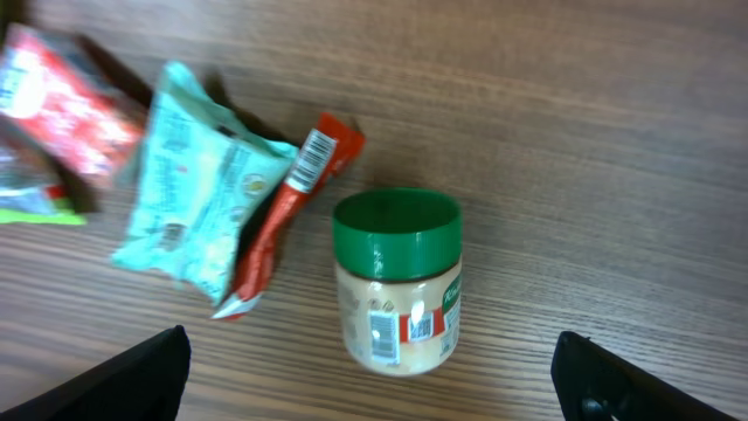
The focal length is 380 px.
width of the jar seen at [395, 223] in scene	59 millimeters
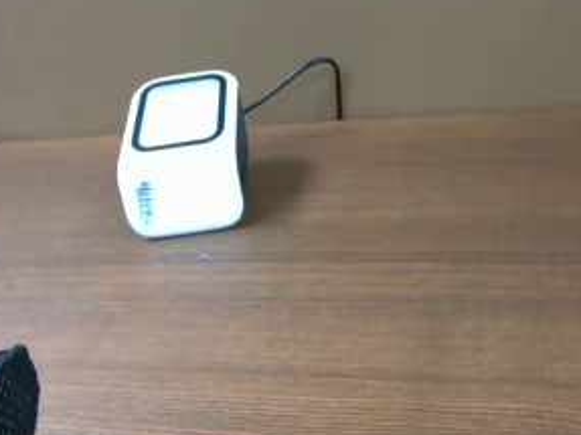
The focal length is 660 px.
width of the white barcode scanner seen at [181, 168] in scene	93 millimeters
